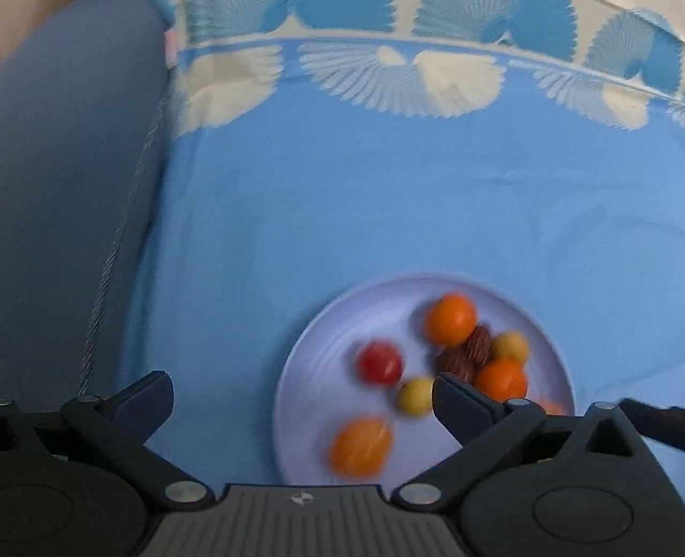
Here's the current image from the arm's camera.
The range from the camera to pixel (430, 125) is 407 millimeters.
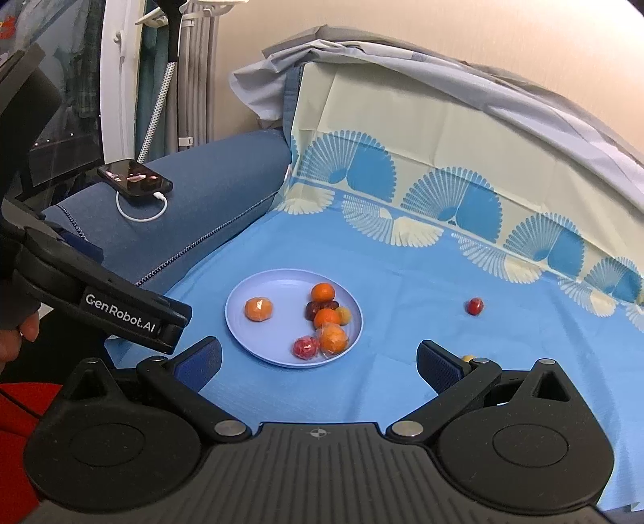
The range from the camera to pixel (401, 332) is 446 millimeters.
